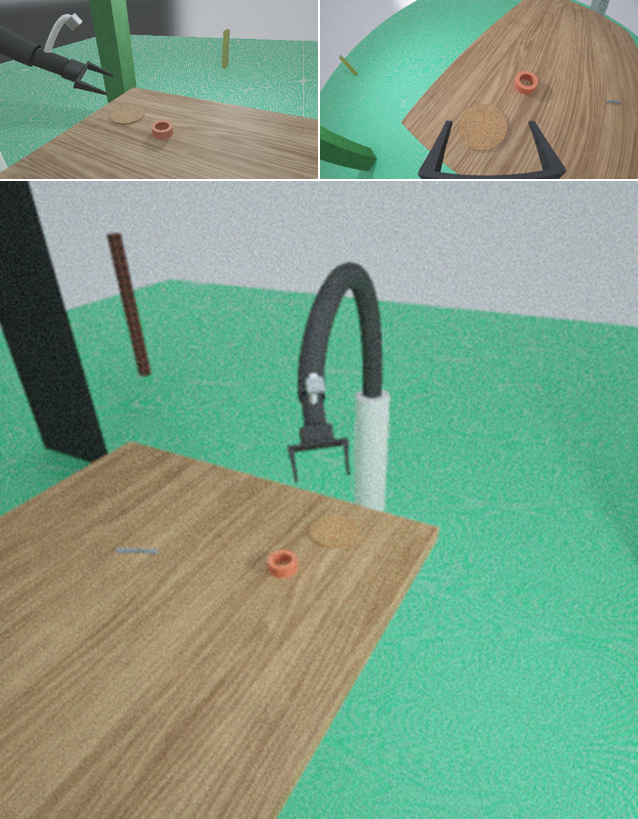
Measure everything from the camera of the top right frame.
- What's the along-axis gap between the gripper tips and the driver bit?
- About 7 cm
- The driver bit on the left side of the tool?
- No
